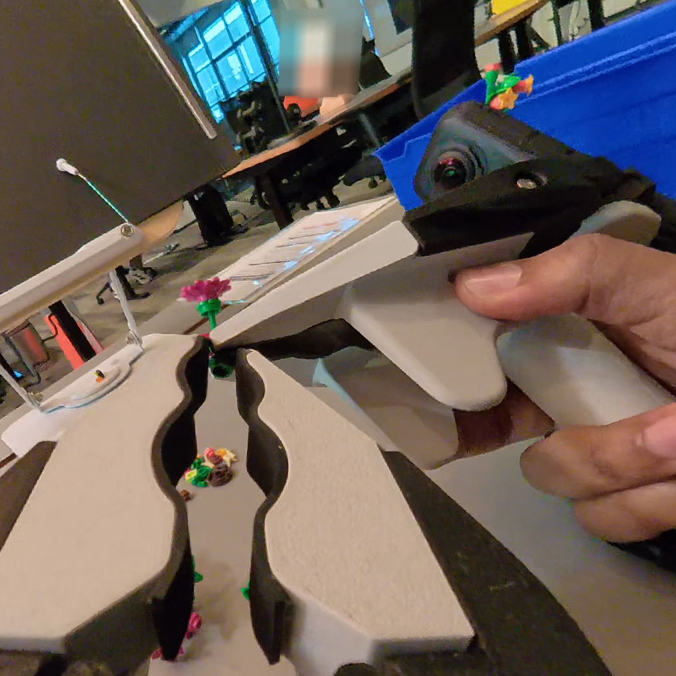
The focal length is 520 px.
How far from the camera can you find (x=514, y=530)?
8.34 inches

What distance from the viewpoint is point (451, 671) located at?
0.061 m

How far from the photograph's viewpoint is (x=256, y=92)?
261.9cm

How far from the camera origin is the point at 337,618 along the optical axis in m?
0.064

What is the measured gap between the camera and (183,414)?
99mm

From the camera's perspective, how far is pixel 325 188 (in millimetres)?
3051

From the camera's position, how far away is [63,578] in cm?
6.1

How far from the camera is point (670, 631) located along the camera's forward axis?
6.49 inches

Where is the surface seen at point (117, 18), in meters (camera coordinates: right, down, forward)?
(-0.219, -0.306, 0.509)

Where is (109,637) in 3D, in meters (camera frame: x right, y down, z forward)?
(-0.029, 0.038, 0.057)

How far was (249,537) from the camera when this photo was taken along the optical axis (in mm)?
255

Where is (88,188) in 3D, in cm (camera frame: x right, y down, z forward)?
(-23.4, -13.6, 46.1)
